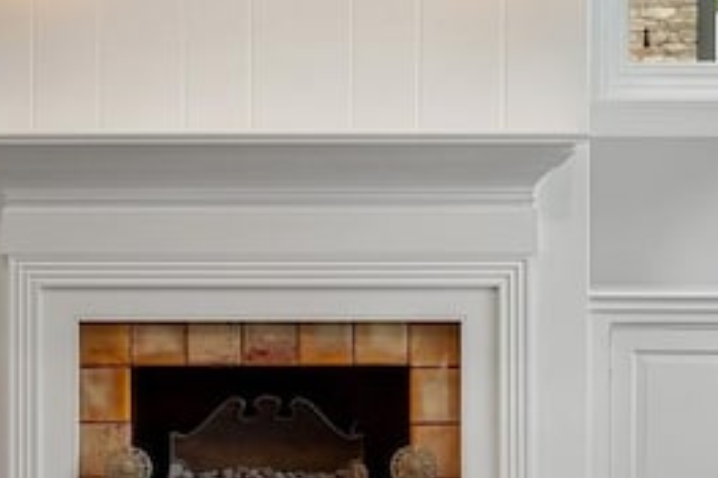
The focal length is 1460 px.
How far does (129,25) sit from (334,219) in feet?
2.48

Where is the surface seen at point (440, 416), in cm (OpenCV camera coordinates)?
(22, 48, 398)

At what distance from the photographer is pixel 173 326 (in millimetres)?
3900

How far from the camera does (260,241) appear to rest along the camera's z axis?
3.86m

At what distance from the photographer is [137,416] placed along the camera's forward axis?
4.05 meters

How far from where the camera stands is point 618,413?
4.05 m

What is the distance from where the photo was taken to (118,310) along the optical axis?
3.86 metres

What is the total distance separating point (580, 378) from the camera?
157 inches

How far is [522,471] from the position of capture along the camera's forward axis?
3941 mm

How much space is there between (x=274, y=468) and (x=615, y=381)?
0.96m

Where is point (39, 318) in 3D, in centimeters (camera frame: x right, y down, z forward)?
(-85, 21, 384)

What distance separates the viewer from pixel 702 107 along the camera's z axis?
4468 mm

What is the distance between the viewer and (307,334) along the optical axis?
3.92 metres

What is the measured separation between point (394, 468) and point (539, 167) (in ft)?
2.90

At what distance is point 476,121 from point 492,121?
43 mm

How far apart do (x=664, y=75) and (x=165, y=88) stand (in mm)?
1579

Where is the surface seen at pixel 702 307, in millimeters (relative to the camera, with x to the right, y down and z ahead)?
(922, 182, 4039)

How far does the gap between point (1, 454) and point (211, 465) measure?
586 millimetres
